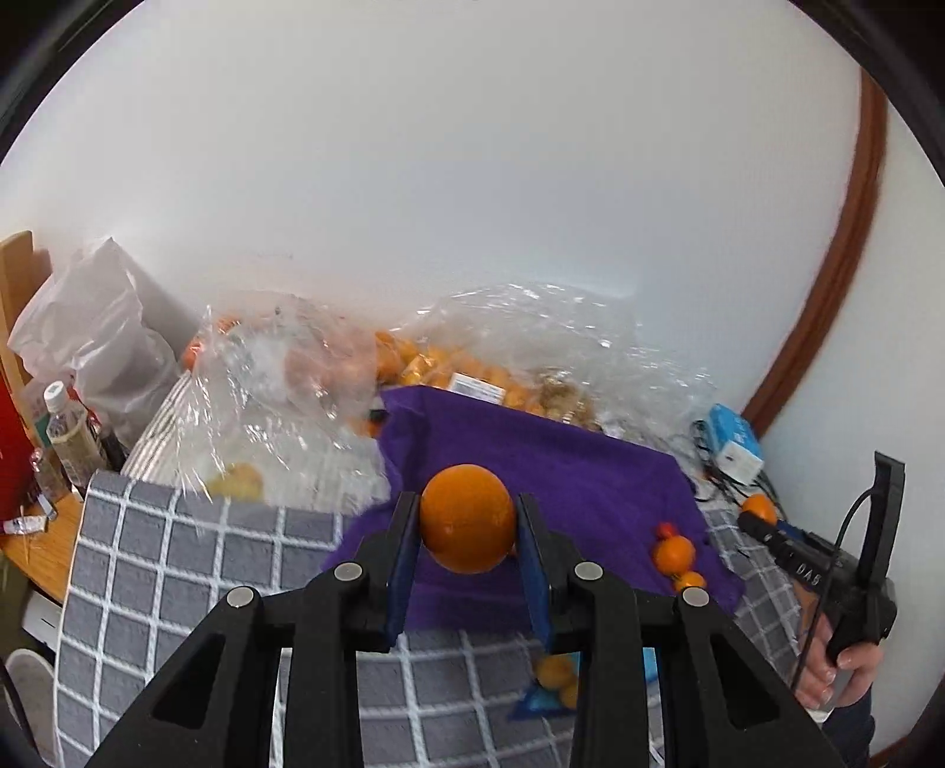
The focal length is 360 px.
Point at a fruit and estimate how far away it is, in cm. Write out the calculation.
Pixel: (467, 510)
Endpoints: (419, 519), (515, 519)
Apparent span = 515 - 419 = 96 px
Real span ≈ 2.9 cm
Distance from the camera = focal length · real span / apparent span = 360 · 2.9 / 96 = 10.9 cm
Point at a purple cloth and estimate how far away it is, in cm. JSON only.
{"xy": [605, 491], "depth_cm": 36.3}
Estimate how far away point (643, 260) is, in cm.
42.0
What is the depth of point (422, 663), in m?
0.191
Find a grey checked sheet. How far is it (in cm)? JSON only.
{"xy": [437, 699], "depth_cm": 17.5}
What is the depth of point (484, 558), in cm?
10.2
